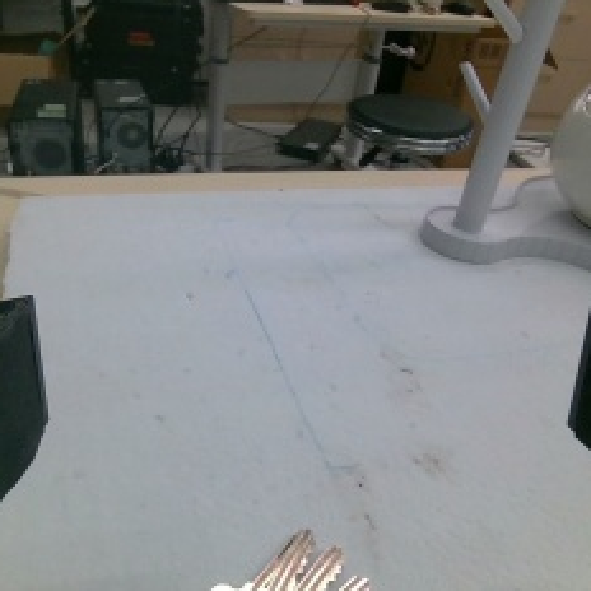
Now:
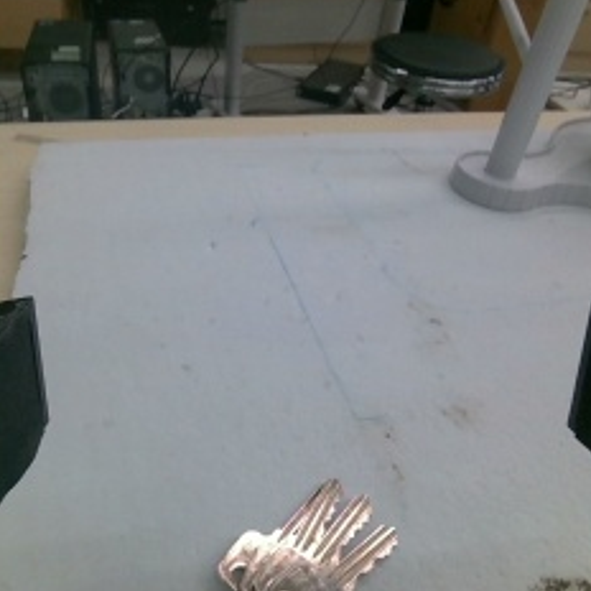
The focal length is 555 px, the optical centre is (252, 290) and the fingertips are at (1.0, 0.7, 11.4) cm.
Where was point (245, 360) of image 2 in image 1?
[219, 410]
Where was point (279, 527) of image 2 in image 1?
[250, 580]
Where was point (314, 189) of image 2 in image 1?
[289, 242]
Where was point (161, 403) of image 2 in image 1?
[134, 454]
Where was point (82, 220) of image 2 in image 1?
[61, 271]
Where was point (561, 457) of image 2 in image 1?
[532, 504]
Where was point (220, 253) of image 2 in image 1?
[196, 304]
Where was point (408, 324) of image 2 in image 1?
[380, 374]
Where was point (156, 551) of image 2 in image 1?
out of view
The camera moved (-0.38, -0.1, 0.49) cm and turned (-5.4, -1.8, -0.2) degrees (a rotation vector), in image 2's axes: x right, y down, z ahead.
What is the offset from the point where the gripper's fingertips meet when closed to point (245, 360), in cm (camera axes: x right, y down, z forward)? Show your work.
In image 1: (219, 410)
Lens distortion: small
With the camera's turn undone = (219, 410) rotated by (5.4, 1.8, 0.2) degrees = (237, 356)
Disparity in x = 237 - 245 = -8 px, too small to triangulate
Depth by eye ≈ 23.8 cm
Right of the camera = (x - centre x) · depth / focal length = (245 - 252) · 23.8 / 555 = -0.3 cm
Down from the camera = (y - centre y) · depth / focal length = (360 - 290) · 23.8 / 555 = 3.0 cm
From the fingertips = (right, down, depth) - fingertips = (-0.3, 3.0, 23.8) - (1.0, 0.7, 11.4) = (-1.3, 2.3, 12.4) cm
Is that point where the fingertips would close? no
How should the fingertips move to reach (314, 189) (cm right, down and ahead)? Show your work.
In image 1: (289, 242)
Lens distortion: small
With the camera's turn undone = (289, 242) rotated by (5.4, 1.8, 0.2) degrees = (307, 189)
Disparity in x = 307 - 314 = -7 px, too small to triangulate
Depth by eye ≈ 35.9 cm
Right of the camera = (x - centre x) · depth / focal length = (314 - 252) · 35.9 / 555 = 4.0 cm
Down from the camera = (y - centre y) · depth / focal length = (189 - 290) · 35.9 / 555 = -6.5 cm
From the fingertips = (right, down, depth) - fingertips = (4.0, -6.5, 35.9) - (1.0, 0.7, 11.4) = (3.0, -7.2, 24.5) cm
Is that point where the fingertips would close? no
